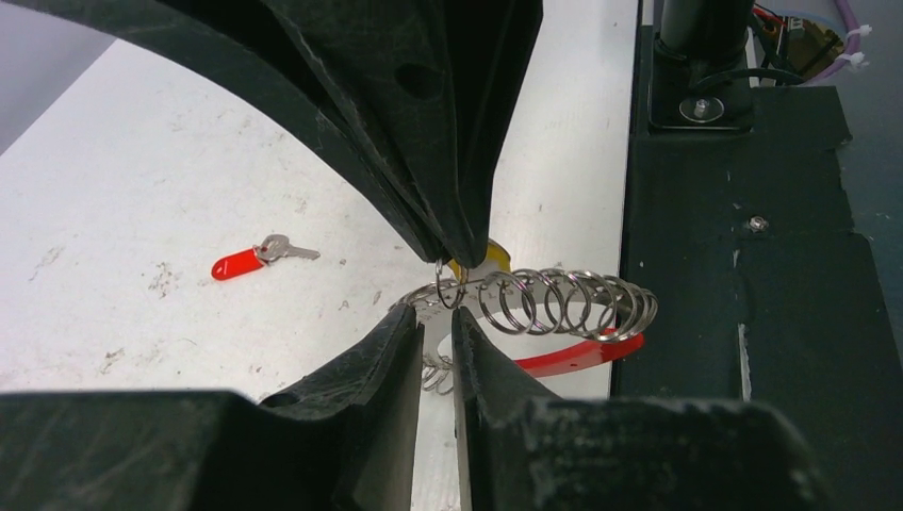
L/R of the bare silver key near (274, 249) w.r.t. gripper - left
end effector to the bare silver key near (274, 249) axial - 154 millimeters
